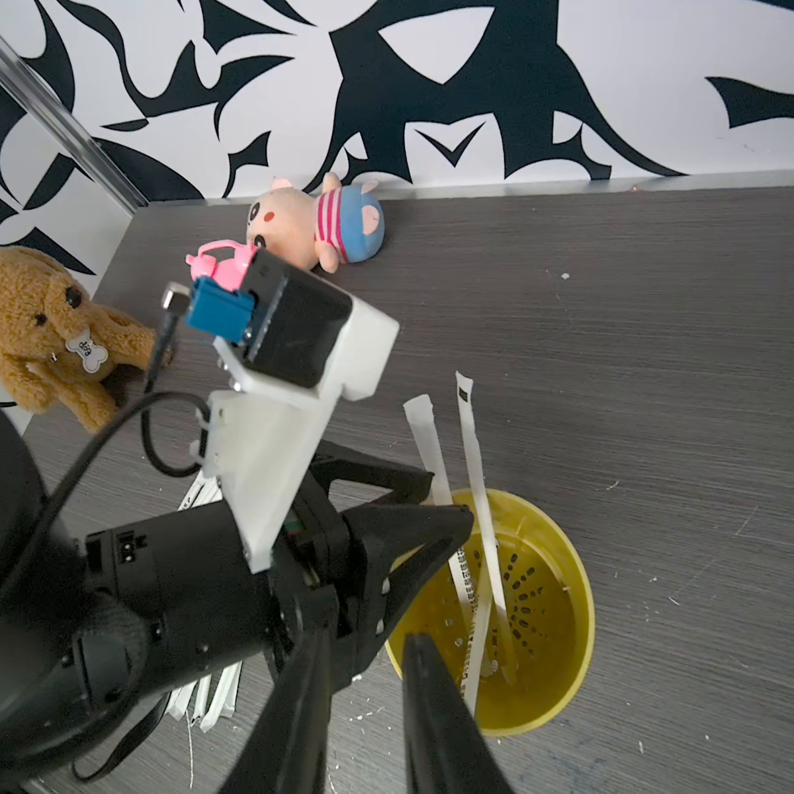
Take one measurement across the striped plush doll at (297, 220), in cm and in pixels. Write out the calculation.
True size ≈ 16.1 cm
Endpoints: (248, 216), (383, 227)
Size in the image = sqrt((383 - 248)^2 + (227 - 216)^2) = 135 px
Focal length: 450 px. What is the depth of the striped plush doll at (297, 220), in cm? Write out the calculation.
Distance from the camera = focal length * true size / size in the image = 450 * 16.1 / 135 = 53.7 cm
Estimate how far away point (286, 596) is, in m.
0.157
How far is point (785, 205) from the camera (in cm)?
42.7
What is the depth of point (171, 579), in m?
0.158
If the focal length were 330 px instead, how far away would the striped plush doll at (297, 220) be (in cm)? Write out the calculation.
Distance from the camera = focal length * true size / size in the image = 330 * 16.1 / 135 = 39.4 cm
